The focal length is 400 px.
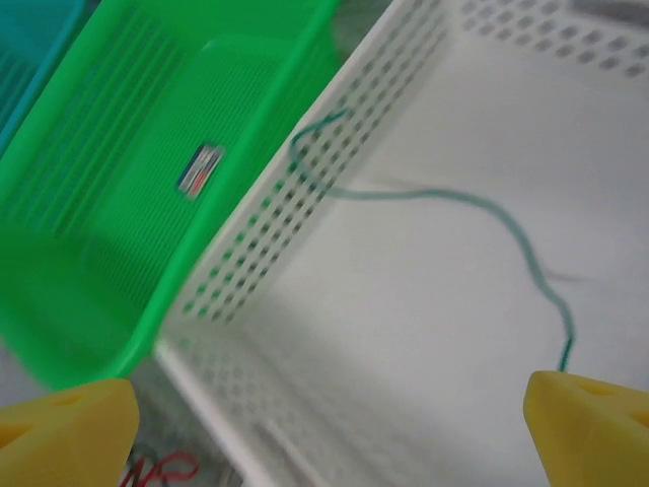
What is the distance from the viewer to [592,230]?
9.72 inches

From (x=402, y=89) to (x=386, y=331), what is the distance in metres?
0.19

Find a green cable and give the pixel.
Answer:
[456, 197]

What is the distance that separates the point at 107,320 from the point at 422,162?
30.0 centimetres

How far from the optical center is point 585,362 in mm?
227

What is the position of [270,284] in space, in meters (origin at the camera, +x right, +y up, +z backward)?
(-0.045, -0.033, -0.321)

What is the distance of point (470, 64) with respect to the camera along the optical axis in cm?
31.5

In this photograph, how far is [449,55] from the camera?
1.056ft

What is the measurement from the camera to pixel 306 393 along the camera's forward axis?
28.8cm

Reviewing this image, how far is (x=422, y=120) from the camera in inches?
12.51

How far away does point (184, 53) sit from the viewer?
443 millimetres

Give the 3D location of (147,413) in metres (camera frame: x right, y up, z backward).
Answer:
(-0.154, -0.146, -0.338)

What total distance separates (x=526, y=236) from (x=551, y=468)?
203 mm

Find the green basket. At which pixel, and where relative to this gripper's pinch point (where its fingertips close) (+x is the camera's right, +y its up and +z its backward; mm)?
(102, 254), offset (-235, 25, -319)

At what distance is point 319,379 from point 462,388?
0.10 metres

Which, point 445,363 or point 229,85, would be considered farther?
point 229,85

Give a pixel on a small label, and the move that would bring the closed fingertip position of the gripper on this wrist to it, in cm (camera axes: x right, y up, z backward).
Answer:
(200, 168), offset (-12.6, 11.0, -30.0)

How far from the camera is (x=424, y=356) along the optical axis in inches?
10.38

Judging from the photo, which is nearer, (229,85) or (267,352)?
(267,352)

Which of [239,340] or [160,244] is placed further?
[160,244]

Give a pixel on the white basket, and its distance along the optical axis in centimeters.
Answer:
[254,254], 28.9 centimeters
